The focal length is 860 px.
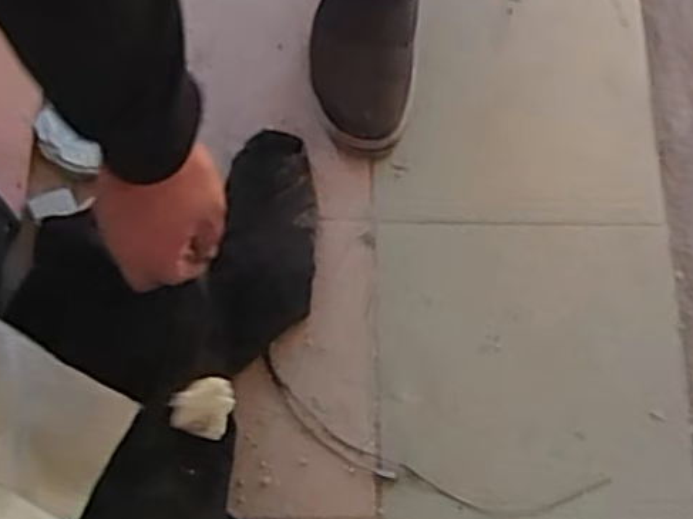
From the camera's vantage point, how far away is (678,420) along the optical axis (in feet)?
2.690

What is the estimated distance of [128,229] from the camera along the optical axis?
2.063 ft

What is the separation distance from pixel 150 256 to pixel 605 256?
46.4 centimetres

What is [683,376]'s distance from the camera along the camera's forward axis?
0.839 metres

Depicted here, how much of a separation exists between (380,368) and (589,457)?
213 millimetres

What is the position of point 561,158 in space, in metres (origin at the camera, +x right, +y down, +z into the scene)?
(0.222, -0.101, 0.917)

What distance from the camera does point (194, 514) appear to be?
2.431 feet

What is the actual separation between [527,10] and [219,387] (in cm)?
55.1

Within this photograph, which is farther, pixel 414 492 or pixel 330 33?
pixel 330 33

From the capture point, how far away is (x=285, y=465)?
0.782 meters

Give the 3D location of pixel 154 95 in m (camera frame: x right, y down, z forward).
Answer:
(-0.114, -0.095, 0.518)

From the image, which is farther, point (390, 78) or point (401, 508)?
point (390, 78)

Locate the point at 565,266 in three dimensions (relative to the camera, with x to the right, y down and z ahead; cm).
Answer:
(21.8, 1.1, 86.8)

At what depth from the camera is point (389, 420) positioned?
2.644 feet

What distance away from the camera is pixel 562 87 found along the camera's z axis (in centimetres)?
95.5

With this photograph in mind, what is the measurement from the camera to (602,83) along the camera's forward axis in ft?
3.122

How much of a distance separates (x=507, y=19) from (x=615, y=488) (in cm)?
52.5

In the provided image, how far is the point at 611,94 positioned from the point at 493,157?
0.477 ft

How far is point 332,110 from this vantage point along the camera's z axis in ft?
2.974

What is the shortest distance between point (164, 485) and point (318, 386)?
0.566ft
